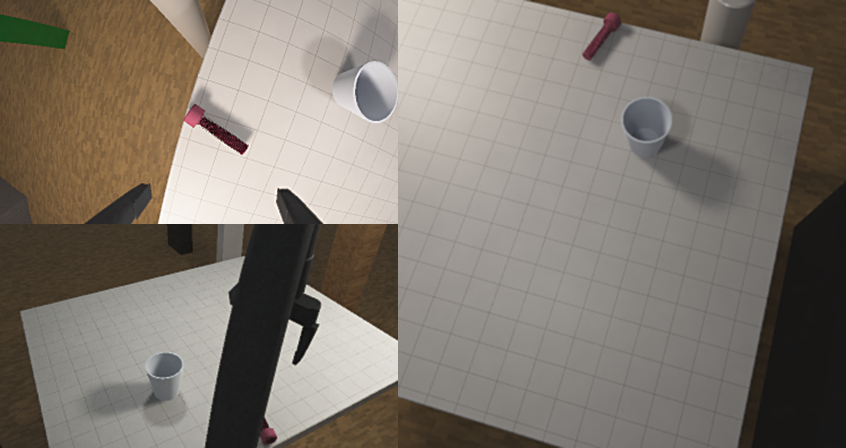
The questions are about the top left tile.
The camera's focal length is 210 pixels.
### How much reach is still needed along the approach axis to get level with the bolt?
approximately 182 millimetres

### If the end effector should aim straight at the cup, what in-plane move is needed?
right 235 millimetres and up 76 millimetres

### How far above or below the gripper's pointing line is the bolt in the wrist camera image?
up 9 millimetres

